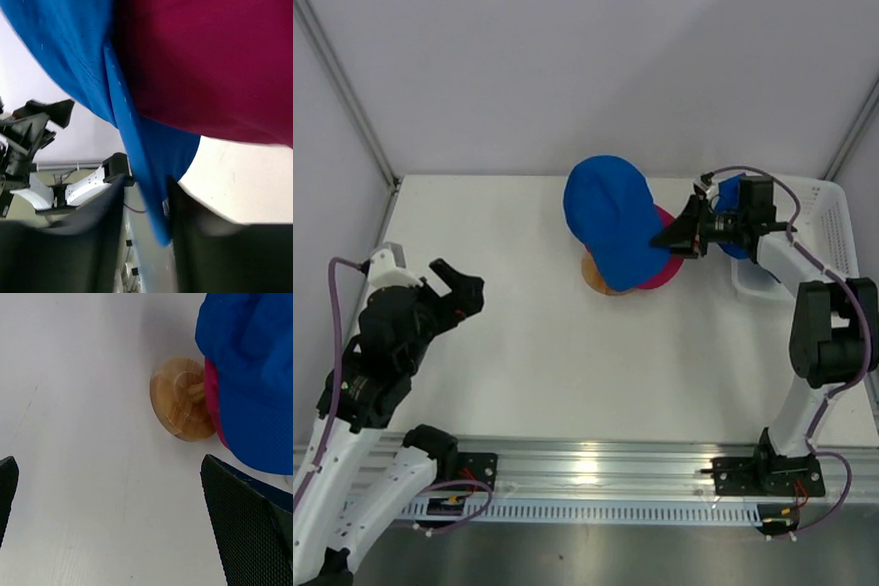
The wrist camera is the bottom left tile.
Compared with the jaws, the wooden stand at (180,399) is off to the right.
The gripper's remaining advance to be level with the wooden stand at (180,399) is 11.1in.
